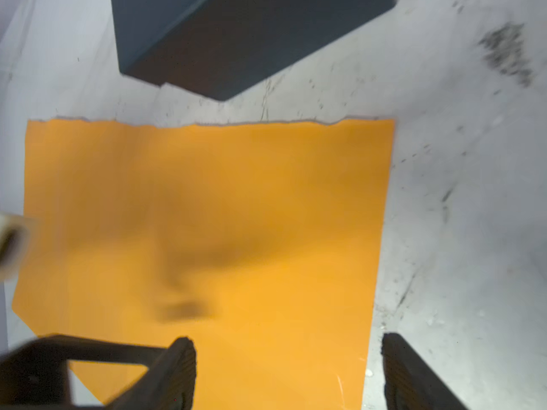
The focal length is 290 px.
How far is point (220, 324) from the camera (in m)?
0.214
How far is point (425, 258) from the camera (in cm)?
13.8
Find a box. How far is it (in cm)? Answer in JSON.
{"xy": [235, 5], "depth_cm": 12.2}
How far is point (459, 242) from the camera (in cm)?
13.1
